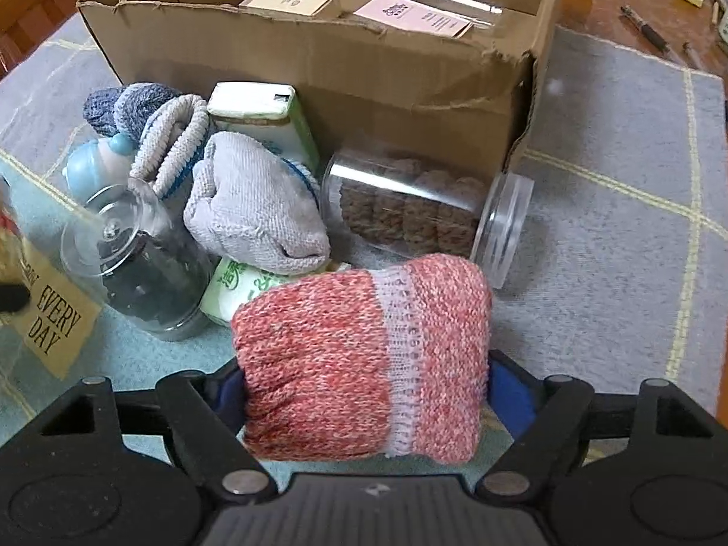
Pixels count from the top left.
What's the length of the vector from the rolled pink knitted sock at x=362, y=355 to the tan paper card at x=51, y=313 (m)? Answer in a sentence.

A straight line from the rolled pink knitted sock to the tan paper card would be 0.228 m long.

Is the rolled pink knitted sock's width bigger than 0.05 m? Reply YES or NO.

YES

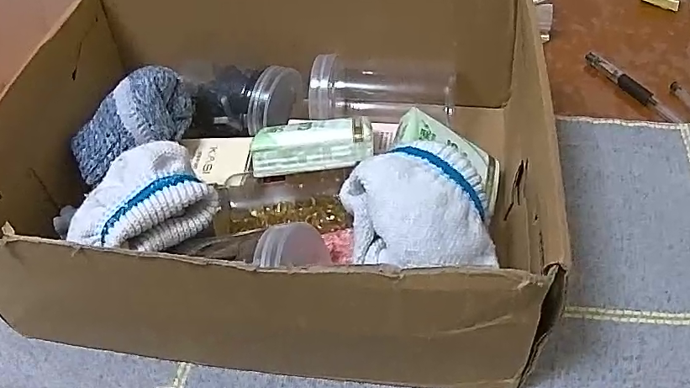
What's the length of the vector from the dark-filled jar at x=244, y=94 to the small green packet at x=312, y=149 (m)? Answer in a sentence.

A straight line from the dark-filled jar to the small green packet would be 0.092 m long.

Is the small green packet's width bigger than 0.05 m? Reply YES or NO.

NO

